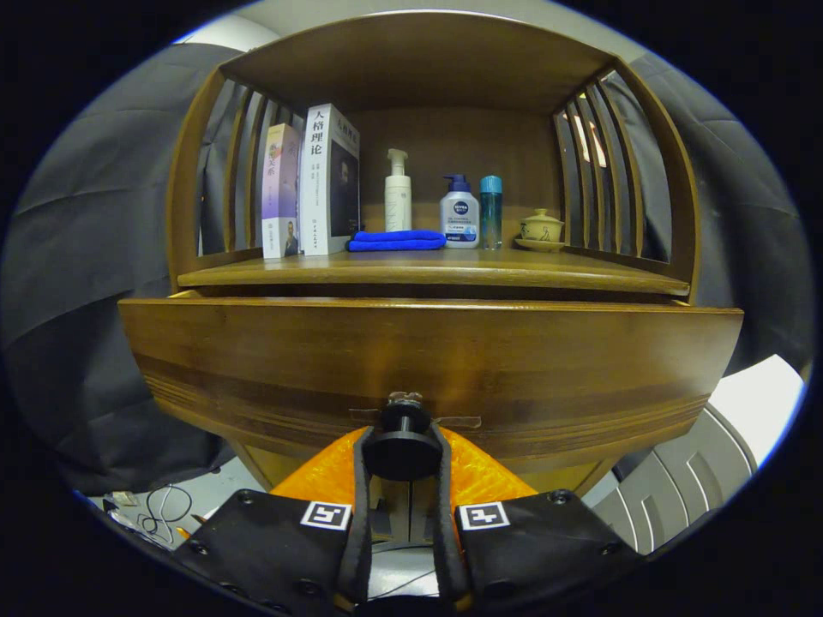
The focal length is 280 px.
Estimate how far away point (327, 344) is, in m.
0.144
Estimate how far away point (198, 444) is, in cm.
67.0
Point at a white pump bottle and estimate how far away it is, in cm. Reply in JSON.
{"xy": [396, 195], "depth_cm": 40.7}
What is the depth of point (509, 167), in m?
0.452
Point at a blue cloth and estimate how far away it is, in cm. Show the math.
Position in the image: (419, 238)
Edge pixels: (348, 241), (445, 239)
Apparent size = √((445 - 348)² + (241 - 239)²) = 97 px
Real size ≈ 13.6 cm
Depth = focal length × real size / apparent size = 280 × 13.6 / 97 = 39.3 cm
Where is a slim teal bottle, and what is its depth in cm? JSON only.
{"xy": [491, 182], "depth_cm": 38.4}
